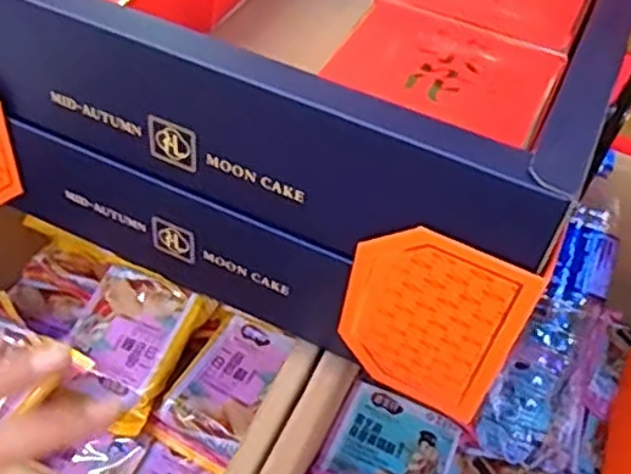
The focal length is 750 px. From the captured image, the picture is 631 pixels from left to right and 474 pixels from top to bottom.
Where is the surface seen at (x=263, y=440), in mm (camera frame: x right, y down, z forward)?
(-27, 104, 381)

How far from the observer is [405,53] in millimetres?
369

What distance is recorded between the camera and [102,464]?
0.51 metres

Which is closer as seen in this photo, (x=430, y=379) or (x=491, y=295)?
(x=491, y=295)

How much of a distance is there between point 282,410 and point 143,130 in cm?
16.1

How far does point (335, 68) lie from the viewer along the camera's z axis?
1.152 feet

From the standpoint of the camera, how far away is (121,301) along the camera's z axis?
1.816ft

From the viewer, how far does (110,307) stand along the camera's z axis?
21.73 inches

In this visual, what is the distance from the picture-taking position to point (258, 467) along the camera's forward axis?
0.37m

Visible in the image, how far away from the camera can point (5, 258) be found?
0.59 meters

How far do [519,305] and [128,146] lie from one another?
0.21m

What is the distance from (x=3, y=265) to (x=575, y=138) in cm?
45.5

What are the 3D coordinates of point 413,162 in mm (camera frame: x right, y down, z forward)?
(41, -31, 313)

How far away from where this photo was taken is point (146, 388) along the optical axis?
518mm

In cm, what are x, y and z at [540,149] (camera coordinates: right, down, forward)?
(9.1, -3.5, 30.3)

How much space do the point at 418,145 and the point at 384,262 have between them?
0.07 meters

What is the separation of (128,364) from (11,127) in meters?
0.20

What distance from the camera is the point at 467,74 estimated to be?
36.2 cm

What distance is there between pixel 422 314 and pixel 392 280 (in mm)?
24
